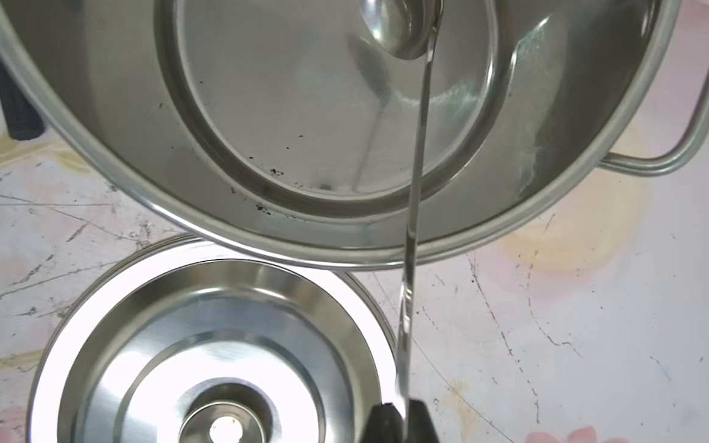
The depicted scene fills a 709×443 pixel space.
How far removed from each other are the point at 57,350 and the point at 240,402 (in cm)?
13.1

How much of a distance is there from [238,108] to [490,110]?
191 millimetres

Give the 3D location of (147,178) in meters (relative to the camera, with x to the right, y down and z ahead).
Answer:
(-0.069, -0.014, 0.144)

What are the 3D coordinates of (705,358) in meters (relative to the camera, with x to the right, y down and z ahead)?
(0.318, 0.116, 0.346)

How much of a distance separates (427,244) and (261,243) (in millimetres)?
60

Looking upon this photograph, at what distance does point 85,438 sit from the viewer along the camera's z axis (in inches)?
12.18

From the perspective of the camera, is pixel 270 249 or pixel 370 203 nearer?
pixel 270 249

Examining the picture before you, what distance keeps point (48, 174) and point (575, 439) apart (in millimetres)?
453

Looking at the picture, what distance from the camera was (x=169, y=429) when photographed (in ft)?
1.00

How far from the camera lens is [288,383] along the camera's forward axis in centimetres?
31.1

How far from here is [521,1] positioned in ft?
0.90

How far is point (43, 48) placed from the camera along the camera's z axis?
145 millimetres

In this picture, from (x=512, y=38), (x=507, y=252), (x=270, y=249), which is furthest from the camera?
(x=507, y=252)

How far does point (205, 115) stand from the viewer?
0.984 ft

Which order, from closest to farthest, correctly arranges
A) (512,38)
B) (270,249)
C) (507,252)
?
(270,249)
(512,38)
(507,252)

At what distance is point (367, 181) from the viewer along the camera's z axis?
12.27 inches

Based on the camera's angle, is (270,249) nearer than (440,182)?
Yes

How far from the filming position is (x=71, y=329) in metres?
0.31

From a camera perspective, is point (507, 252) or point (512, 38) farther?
point (507, 252)

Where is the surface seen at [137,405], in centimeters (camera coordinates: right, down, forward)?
(-14.7, 11.6, 30.5)

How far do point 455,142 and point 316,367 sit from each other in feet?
0.63

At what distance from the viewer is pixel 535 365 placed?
0.34m

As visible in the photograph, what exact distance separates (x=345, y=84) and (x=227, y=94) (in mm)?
87
